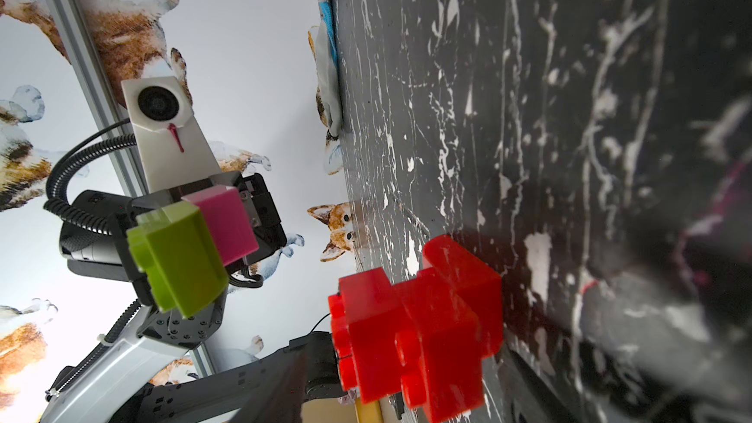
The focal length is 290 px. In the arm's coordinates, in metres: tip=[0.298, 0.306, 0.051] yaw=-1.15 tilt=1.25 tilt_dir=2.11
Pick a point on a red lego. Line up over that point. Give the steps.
Red lego: at (416, 332)
Going straight down, the gripper lands at: (410, 365)
Offset right in the image ≈ 0.000 m
Offset up in the image ≈ 0.014 m
Image right, in the arm's axes = (cos(yaw), sin(yaw)) = (cos(-1.15), sin(-1.15)) = (0.408, -0.913)
Image up, in the arm's axes = (-sin(yaw), cos(yaw)) = (0.913, 0.408)
Move = offset right · image right + offset up · image up = 0.000 · (0.408, -0.913) + 0.014 · (0.913, 0.408) = (0.013, 0.006) m
New position = tip + move = (0.298, 0.306) + (0.013, 0.006) = (0.311, 0.312) m
Length of the move = √(0.013² + 0.006²) = 0.014 m
Lined up already (within 0.02 m)? 0.014 < 0.02, so yes
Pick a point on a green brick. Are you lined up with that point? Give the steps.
Green brick: at (174, 251)
Going straight down, the gripper lands at: (410, 365)
Offset right in the image ≈ -0.060 m
Offset up in the image ≈ 0.015 m
Image right, in the arm's axes = (cos(yaw), sin(yaw)) = (cos(-1.15), sin(-1.15)) = (0.408, -0.913)
Image up, in the arm's axes = (-sin(yaw), cos(yaw)) = (0.913, 0.408)
Move = offset right · image right + offset up · image up = -0.060 · (0.408, -0.913) + 0.015 · (0.913, 0.408) = (-0.011, 0.061) m
New position = tip + move = (0.298, 0.306) + (-0.011, 0.061) = (0.287, 0.367) m
Length of the move = √((-0.011)² + 0.061²) = 0.062 m
Lined up (within 0.02 m)? 0.062 ≥ 0.02, so no
